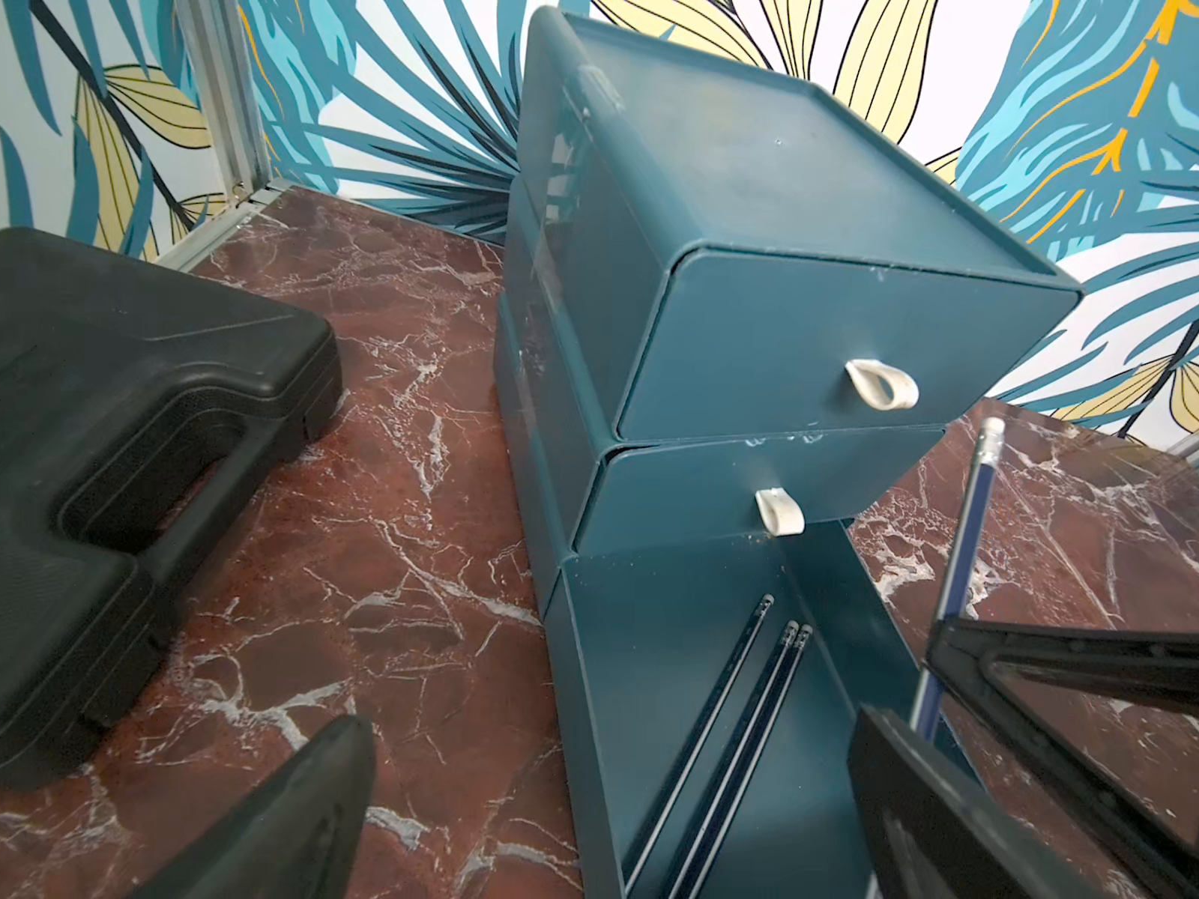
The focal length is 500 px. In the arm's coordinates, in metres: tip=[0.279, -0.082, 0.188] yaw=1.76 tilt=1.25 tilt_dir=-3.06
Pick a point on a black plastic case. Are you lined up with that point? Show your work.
Black plastic case: at (90, 372)
Spot straight below the gripper: (483, 860)
Gap right in the image ≈ -0.223 m
Gap up in the image ≈ 0.161 m
Image right, in the arm's axes = (cos(yaw), sin(yaw)) = (cos(1.76), sin(1.76)) = (-0.188, 0.982)
Image up, in the arm's axes = (-sin(yaw), cos(yaw)) = (-0.982, -0.188)
Move = gap right × image right + gap up × image up = -0.223 × (-0.188, 0.982) + 0.161 × (-0.982, -0.188) = (-0.116, -0.249) m
Target = tip + move = (0.279, -0.082) + (-0.116, -0.249) = (0.163, -0.331) m
Length of the move = √((-0.116)² + (-0.249)²) = 0.275 m
Lined up (within 0.02 m)? 0.275 ≥ 0.02, so no
